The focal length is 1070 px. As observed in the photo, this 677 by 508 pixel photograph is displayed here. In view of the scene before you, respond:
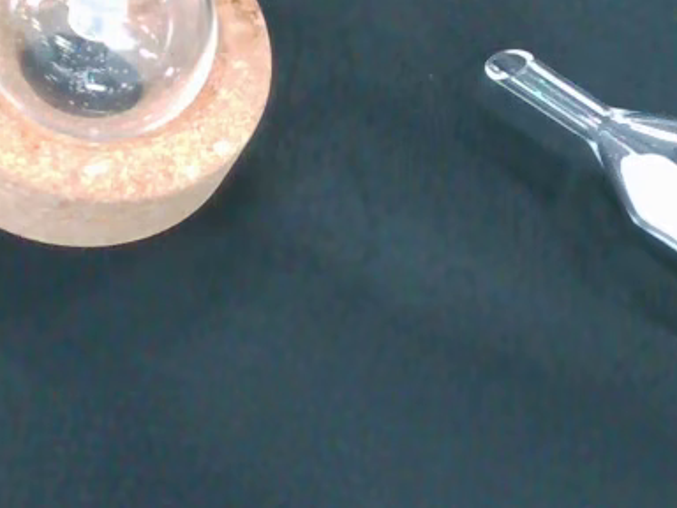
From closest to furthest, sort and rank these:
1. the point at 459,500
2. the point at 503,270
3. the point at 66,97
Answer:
1. the point at 66,97
2. the point at 459,500
3. the point at 503,270

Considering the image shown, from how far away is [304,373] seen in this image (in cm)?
25.8

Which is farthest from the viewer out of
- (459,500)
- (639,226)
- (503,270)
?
(639,226)

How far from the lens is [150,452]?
0.239 metres

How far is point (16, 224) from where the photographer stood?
239mm

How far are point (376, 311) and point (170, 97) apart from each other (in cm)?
7.6

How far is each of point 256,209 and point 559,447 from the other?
0.099 metres

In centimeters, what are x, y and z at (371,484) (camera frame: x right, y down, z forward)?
(0.8, 5.5, 25.5)

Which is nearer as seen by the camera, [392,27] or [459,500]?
[459,500]

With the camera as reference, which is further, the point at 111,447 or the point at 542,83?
the point at 542,83

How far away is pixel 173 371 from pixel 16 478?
40mm

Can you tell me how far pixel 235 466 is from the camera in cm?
24.5

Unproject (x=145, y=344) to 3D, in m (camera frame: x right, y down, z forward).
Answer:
(-0.044, 0.021, 0.247)

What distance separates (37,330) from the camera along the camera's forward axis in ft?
0.786

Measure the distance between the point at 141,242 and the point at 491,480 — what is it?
0.103m

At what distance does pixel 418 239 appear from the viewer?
0.926 feet

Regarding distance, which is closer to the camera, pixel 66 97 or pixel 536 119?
pixel 66 97

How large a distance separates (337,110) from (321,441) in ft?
0.292

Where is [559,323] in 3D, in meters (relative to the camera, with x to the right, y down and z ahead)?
(0.060, 0.019, 0.289)

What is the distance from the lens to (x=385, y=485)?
0.839 feet

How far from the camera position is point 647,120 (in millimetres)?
298

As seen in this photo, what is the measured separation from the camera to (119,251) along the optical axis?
25.2 cm

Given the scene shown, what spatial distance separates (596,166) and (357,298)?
9.0cm
